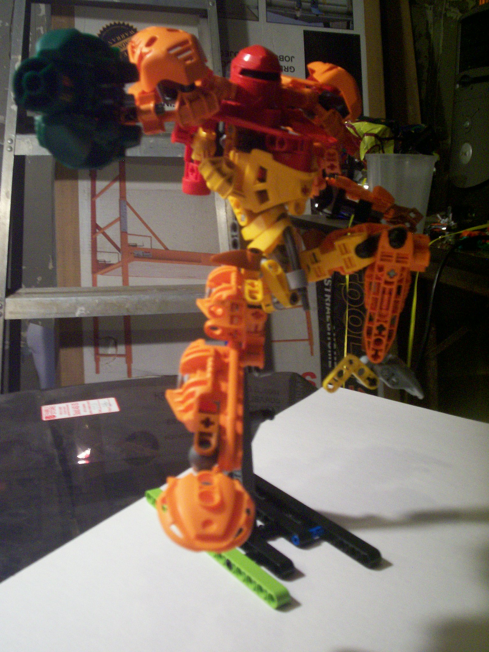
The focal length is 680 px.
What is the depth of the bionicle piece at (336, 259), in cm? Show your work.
Edges: (306, 271), (378, 240)
Physical size: about 4.1 cm
Apparent size = sqrt((378 - 306)^2 + (271 - 240)^2) = 78 px
Distance = focal length * physical size / apparent size = 680 * 4.1 / 78 = 35.7 cm
